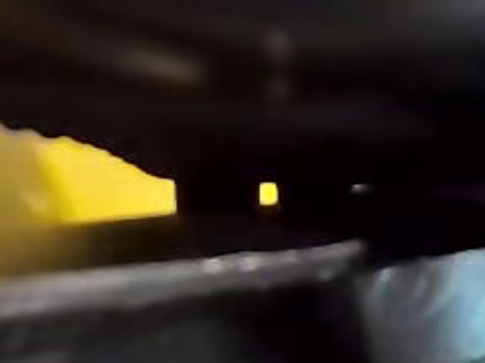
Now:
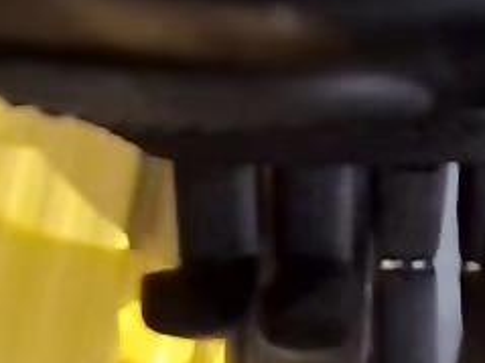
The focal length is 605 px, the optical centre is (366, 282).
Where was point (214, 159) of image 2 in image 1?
on the gripper
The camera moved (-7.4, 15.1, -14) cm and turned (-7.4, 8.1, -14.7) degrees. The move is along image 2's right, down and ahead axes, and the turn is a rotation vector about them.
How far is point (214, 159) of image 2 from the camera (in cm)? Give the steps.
Same point in image 1: it moves with the camera, so can't triangulate
Depth ≈ 7.2 cm
